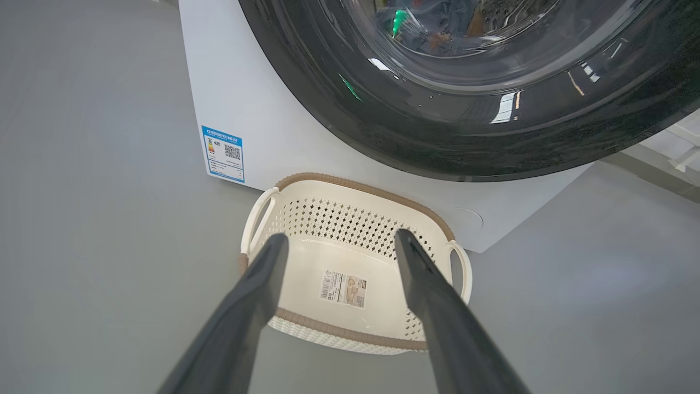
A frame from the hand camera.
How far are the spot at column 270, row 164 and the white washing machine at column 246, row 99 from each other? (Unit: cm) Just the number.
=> 12.0
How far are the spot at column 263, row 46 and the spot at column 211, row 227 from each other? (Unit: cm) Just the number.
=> 31.6
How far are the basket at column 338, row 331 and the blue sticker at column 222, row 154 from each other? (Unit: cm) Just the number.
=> 34.6
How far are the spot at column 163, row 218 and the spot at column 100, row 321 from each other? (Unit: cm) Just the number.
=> 16.8
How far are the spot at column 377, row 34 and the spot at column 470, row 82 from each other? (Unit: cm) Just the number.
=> 12.6
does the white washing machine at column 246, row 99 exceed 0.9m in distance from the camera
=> no
